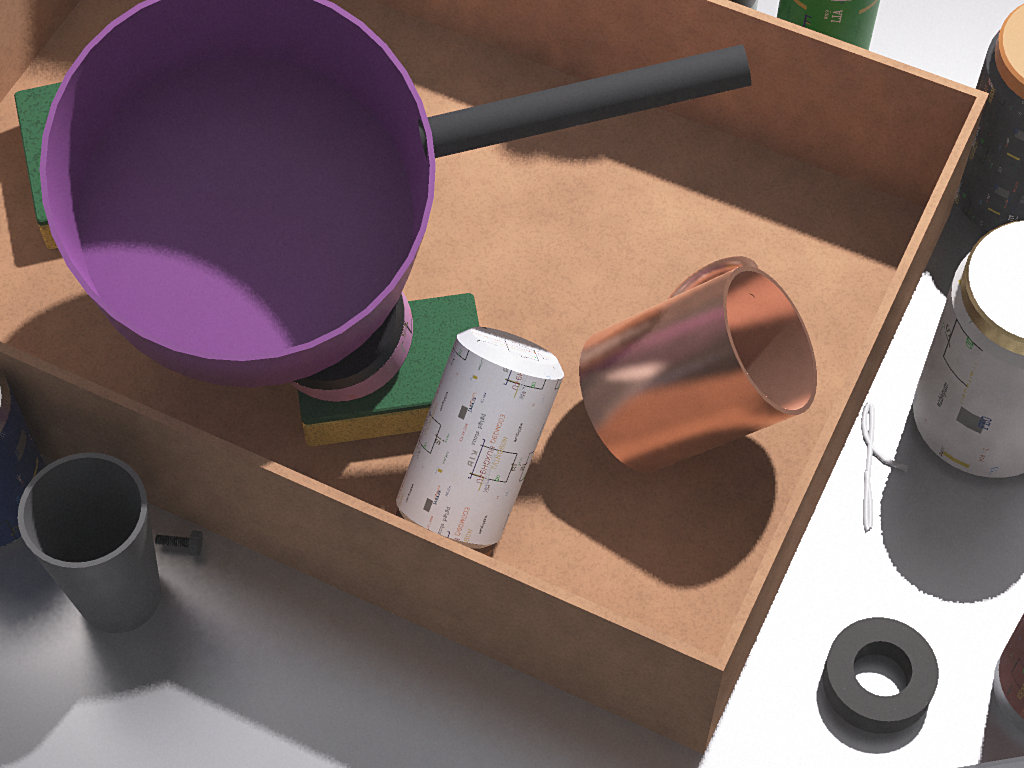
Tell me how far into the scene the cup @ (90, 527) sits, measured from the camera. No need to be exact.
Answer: 109 cm
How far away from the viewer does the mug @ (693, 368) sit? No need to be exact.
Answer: 105 cm
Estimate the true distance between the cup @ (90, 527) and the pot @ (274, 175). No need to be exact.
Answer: 22 cm
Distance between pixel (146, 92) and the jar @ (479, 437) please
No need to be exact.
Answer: 28 cm
